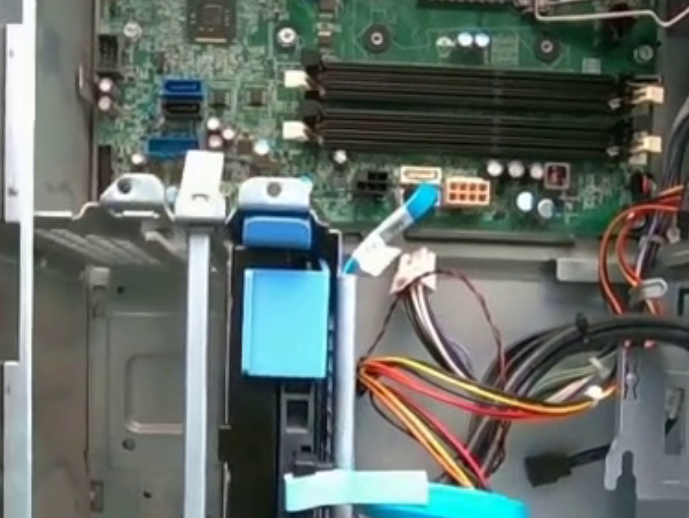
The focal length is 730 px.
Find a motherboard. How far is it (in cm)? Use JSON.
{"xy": [361, 52], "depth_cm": 31.4}
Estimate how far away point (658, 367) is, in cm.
28.4
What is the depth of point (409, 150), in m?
0.313
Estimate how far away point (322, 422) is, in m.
0.186
